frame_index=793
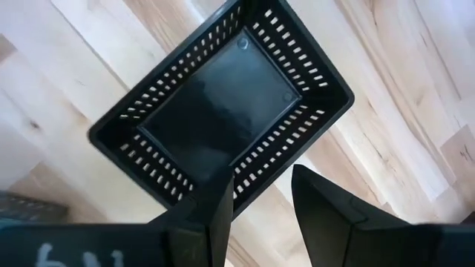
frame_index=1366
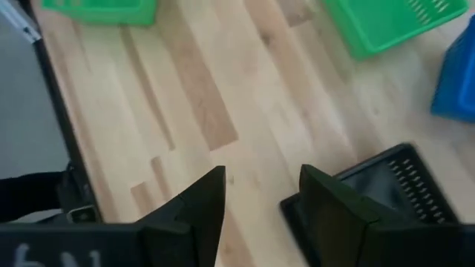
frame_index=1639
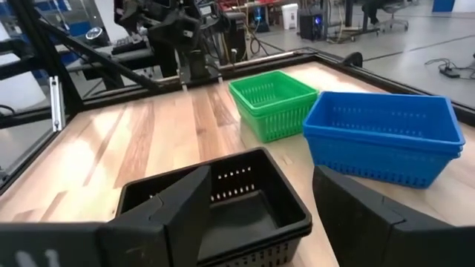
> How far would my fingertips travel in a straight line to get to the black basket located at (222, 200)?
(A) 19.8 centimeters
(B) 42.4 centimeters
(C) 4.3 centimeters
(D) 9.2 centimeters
(A)
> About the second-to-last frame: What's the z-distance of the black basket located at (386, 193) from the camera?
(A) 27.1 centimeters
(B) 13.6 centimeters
(A)
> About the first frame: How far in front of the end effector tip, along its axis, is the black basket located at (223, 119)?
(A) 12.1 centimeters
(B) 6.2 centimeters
(A)
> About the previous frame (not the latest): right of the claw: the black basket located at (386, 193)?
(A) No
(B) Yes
(B)
